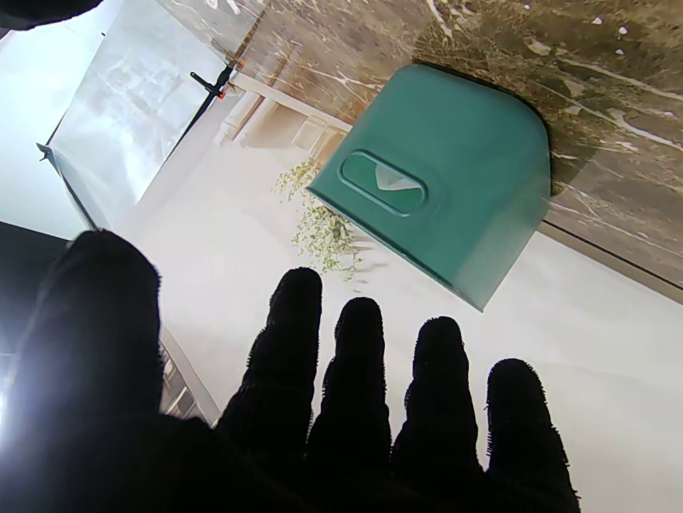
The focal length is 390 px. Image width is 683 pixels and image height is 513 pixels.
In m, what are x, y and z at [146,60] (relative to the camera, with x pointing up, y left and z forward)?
(1.046, 1.040, 2.040)

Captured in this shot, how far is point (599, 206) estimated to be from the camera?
15.14 inches

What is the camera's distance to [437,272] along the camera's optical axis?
0.957 feet

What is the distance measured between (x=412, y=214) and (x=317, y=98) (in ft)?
1.566

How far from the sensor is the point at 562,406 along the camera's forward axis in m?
0.524

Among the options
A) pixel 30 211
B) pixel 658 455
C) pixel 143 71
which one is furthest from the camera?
pixel 30 211

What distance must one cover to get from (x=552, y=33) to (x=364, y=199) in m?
0.152

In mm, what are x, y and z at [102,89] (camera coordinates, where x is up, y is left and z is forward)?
(951, 1367, 2164)

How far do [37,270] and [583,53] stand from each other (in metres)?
3.867

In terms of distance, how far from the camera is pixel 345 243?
76.4 centimetres

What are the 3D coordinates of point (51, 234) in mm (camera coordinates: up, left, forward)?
(185, 2466, 3189)

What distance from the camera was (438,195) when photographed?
289 mm

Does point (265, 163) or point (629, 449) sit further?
point (265, 163)

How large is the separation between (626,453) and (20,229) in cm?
398.1

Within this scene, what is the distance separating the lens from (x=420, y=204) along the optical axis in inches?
11.38

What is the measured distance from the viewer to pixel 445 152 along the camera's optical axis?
0.295 meters

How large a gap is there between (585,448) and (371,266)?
0.409 m

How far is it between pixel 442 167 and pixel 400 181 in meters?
0.032

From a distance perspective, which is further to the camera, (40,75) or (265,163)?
(40,75)

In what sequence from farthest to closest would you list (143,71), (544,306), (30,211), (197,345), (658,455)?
1. (30,211)
2. (143,71)
3. (197,345)
4. (544,306)
5. (658,455)

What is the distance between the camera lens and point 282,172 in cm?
90.7

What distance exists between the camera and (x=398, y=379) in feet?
2.117
